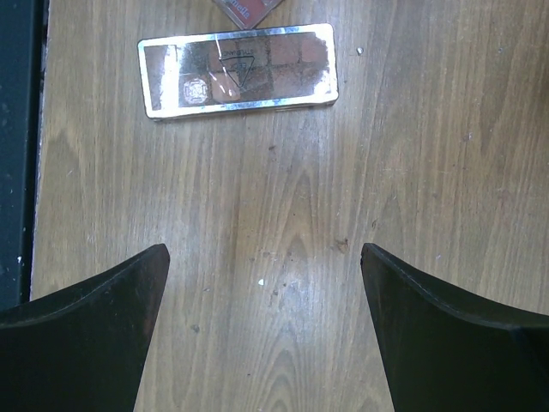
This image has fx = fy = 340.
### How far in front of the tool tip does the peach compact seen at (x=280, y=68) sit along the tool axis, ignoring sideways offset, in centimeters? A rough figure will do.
approximately 14 centimeters

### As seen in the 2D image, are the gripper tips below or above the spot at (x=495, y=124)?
below

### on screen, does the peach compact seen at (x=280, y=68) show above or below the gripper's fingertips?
above

